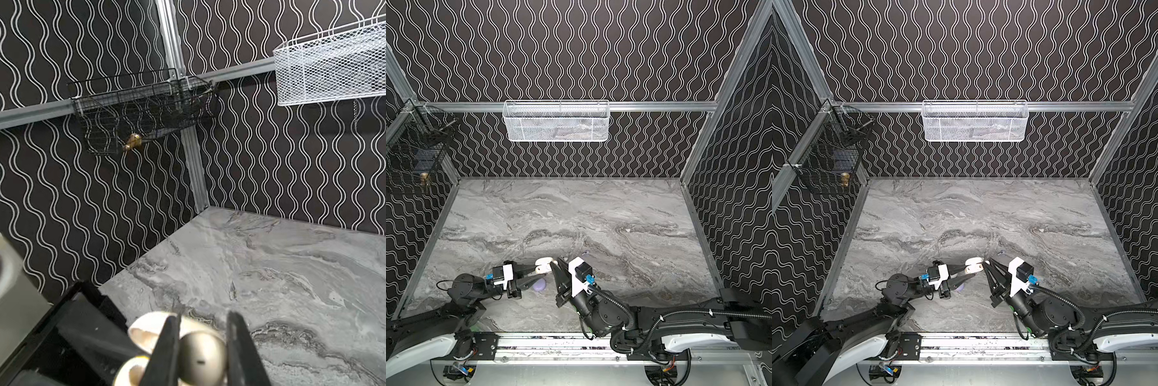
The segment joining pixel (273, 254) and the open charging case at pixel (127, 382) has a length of 550 mm.
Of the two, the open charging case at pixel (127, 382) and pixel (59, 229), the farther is pixel (59, 229).
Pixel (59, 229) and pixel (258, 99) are 591 mm apart.
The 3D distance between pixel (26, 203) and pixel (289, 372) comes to 569 mm.
